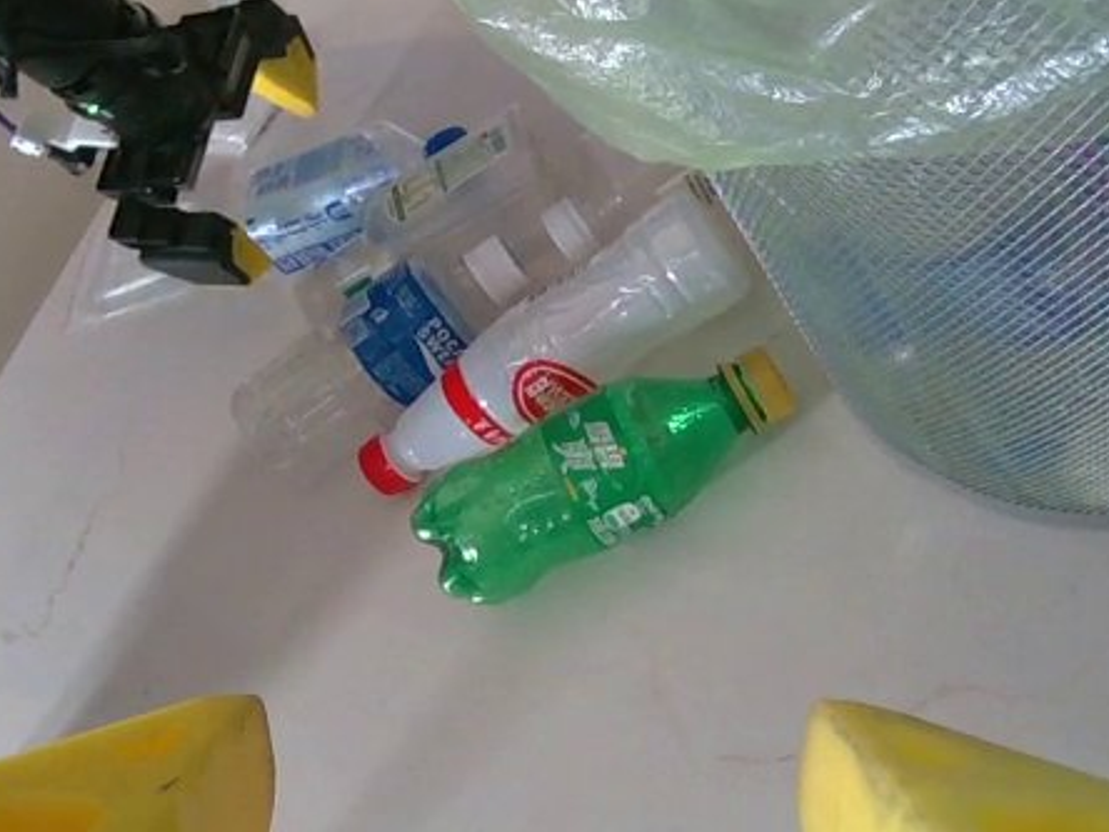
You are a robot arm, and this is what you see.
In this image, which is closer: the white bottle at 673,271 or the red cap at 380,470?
The white bottle
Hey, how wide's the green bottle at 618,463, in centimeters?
5.5cm
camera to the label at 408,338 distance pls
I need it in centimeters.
47.1cm
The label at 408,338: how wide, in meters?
0.057m
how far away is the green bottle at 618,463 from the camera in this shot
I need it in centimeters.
37.8cm
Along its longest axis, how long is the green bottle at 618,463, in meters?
0.156m
